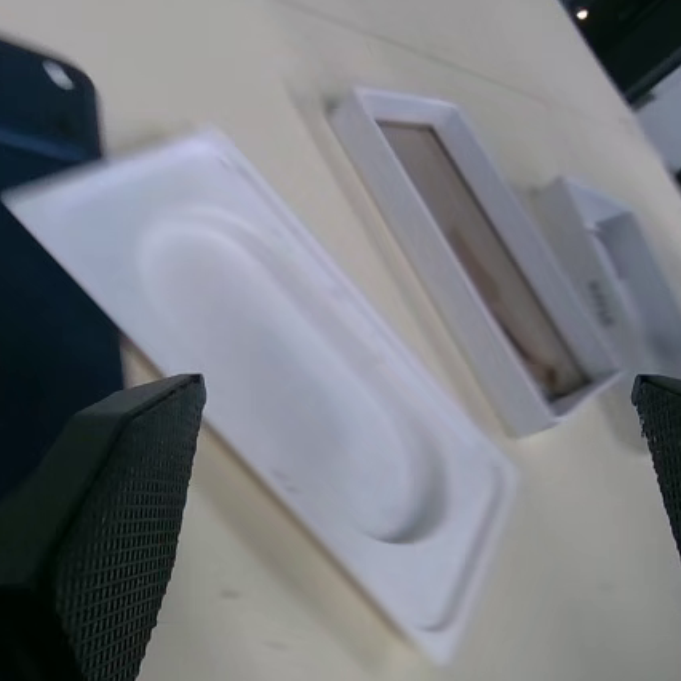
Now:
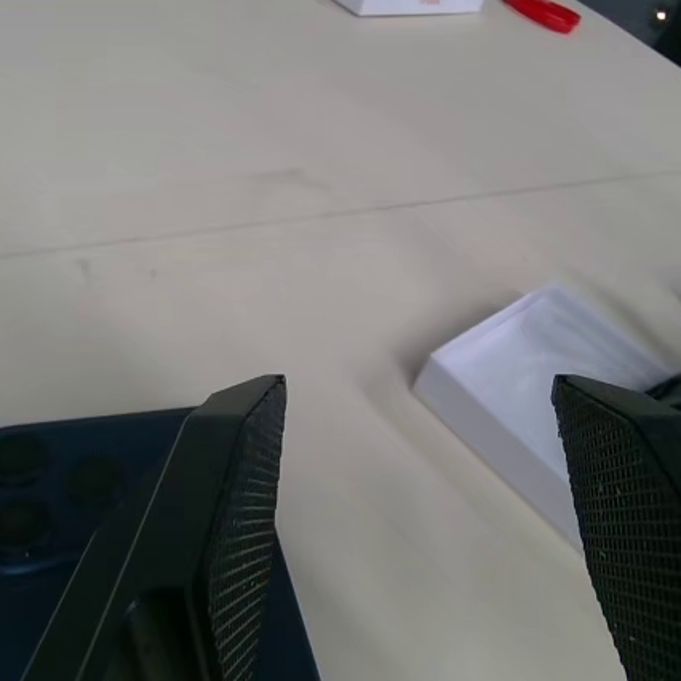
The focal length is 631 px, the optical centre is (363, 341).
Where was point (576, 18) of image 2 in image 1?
out of view
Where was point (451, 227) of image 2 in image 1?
[342, 35]
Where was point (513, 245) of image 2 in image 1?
[391, 76]
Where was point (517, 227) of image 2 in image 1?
[398, 66]
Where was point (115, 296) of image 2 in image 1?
out of view
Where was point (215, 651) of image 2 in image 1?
on the gripper
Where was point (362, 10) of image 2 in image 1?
out of view
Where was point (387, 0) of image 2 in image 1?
out of view
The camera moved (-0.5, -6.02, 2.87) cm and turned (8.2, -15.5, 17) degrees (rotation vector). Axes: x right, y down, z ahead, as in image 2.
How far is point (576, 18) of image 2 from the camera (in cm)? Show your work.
In image 1: out of view, so can't triangulate
Depth by eye ≈ 67.8 cm
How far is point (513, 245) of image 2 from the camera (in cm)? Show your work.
In image 1: (391, 76)
Lens distortion: small
Corrected for the turn = (391, 76) rotated by (-8.2, 15.5, -17) degrees = (494, 148)
Shift in y = 148 − 245 = -97 px
Pixels from centre = 148 − 341 = -193 px
Depth = (focal length × move down − pixels from centre × move ahead) ÷ shift = (631 × (-6.02) − (-193) × 2.87) ÷ (-97) = (-3798.62 − (-553.91)) ÷ (-97) = -3244.71 ÷ (-97) = 33.5 cm
